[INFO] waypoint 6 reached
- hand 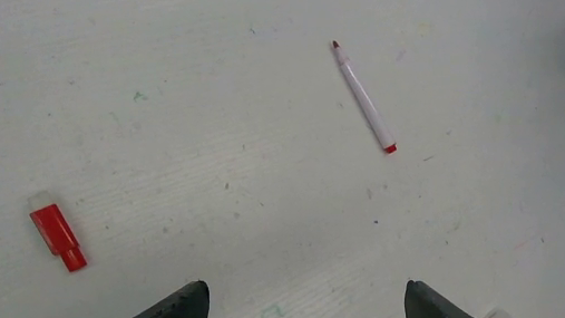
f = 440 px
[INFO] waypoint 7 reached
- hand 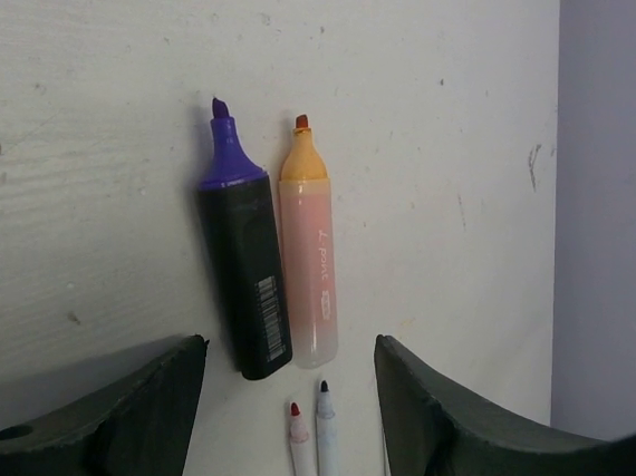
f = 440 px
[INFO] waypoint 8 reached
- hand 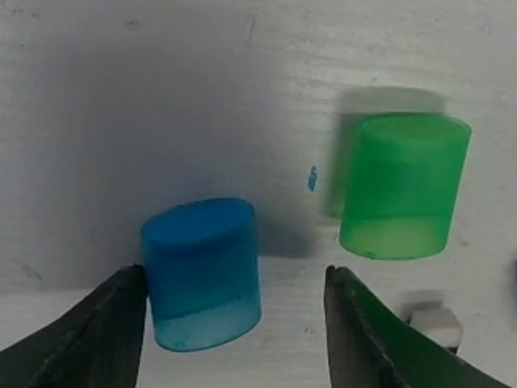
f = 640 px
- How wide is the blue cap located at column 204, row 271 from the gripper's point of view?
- 2.5 centimetres.
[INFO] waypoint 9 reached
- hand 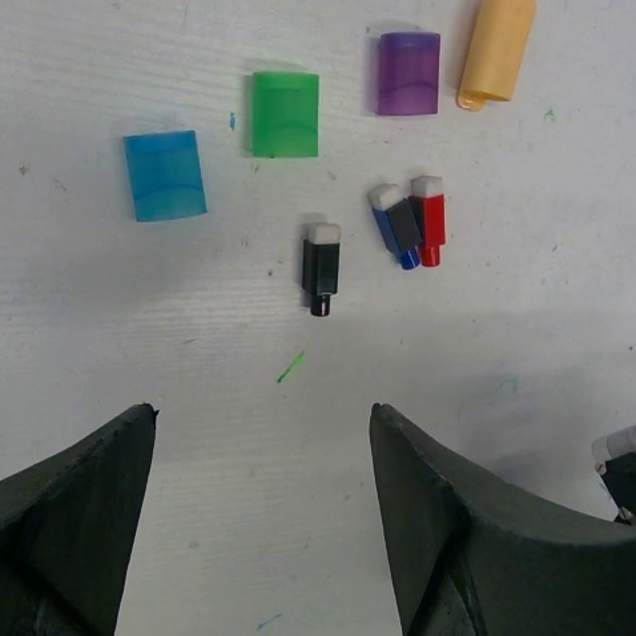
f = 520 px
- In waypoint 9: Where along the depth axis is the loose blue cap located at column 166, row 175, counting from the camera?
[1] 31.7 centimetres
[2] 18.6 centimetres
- 2
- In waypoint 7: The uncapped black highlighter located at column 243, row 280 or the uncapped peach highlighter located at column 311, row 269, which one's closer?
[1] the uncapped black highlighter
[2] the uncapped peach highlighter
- 1
